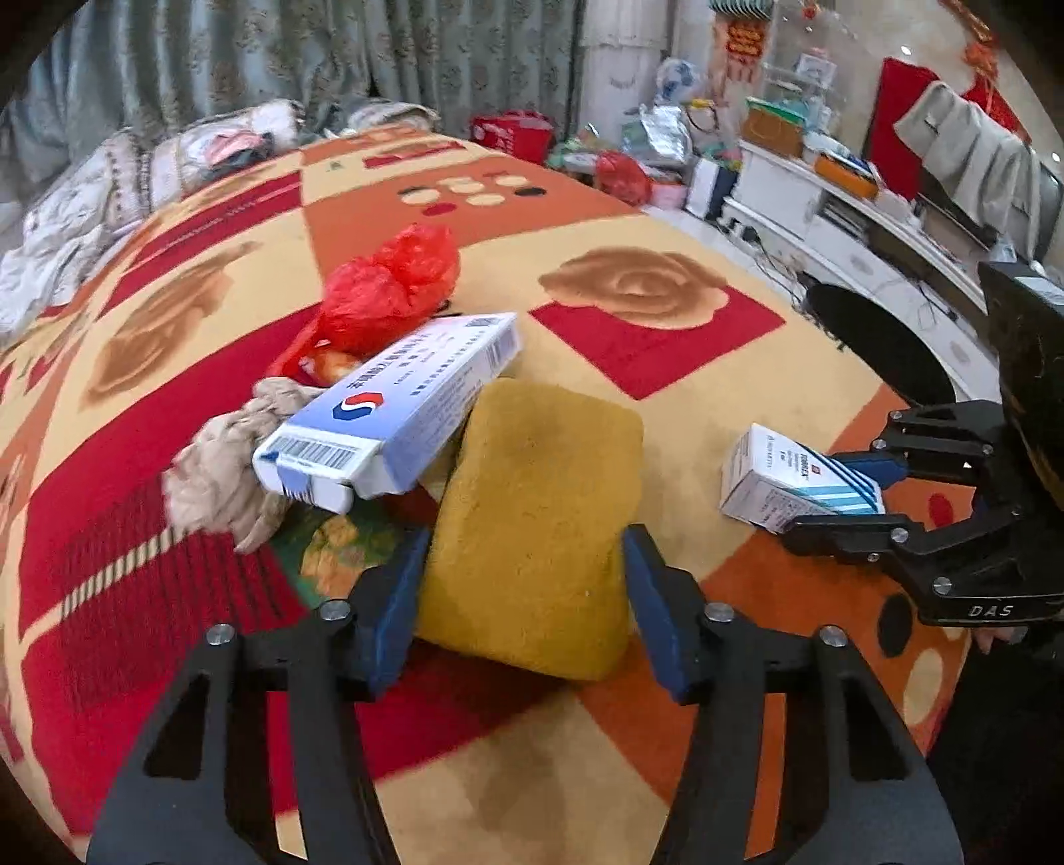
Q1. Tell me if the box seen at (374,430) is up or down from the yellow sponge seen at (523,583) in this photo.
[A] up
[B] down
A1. A

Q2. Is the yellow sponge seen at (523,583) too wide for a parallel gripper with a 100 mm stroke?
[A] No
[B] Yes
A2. A

